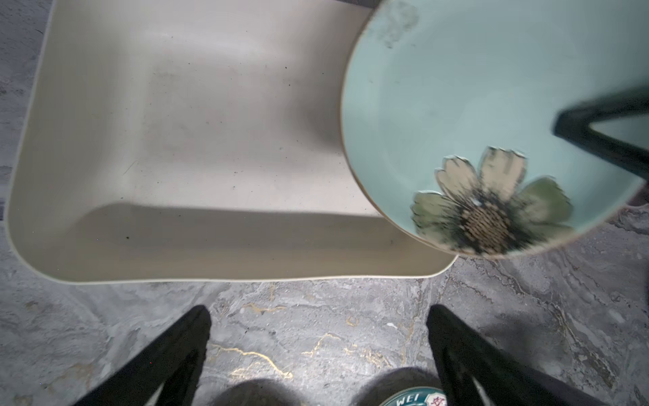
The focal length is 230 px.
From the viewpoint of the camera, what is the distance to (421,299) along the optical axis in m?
0.282

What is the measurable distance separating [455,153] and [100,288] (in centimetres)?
33.0

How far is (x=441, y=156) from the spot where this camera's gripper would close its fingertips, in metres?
0.136

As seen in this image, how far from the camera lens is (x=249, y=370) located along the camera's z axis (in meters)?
0.232

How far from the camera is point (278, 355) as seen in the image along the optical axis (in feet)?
0.785

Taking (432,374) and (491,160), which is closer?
(491,160)

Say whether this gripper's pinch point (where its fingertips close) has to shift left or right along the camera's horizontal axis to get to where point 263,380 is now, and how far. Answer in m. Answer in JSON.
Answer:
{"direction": "left", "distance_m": 0.058}

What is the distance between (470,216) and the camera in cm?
16.1

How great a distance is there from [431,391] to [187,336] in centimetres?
29.4

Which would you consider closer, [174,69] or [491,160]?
[491,160]

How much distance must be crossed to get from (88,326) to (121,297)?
0.109 ft

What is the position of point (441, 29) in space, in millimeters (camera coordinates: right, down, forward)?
(82, -103, 153)

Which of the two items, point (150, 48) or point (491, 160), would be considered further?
point (150, 48)

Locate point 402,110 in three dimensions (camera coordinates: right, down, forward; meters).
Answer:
(0.059, -0.055, 0.164)

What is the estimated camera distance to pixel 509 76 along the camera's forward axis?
151 mm

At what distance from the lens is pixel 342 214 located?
27.3 cm

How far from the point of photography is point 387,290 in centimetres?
27.4

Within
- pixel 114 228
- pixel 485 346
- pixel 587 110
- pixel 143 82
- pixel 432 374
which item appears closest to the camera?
pixel 485 346

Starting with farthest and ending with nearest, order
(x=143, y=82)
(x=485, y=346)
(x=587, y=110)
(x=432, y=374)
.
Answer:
(x=432, y=374)
(x=143, y=82)
(x=587, y=110)
(x=485, y=346)

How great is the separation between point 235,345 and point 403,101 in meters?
0.263

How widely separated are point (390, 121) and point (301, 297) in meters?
0.193

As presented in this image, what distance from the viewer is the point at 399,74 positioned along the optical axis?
0.161 meters

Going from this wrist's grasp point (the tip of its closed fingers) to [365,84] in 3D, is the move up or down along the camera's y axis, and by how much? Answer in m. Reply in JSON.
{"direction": "up", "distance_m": 0.122}

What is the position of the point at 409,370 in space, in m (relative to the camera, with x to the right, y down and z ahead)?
(0.105, 0.195, 0.266)

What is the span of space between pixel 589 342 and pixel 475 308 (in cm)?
19.4

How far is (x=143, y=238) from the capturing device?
228 millimetres

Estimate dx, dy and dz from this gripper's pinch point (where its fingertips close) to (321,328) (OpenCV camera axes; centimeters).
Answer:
(0.2, 9.0, 15.8)
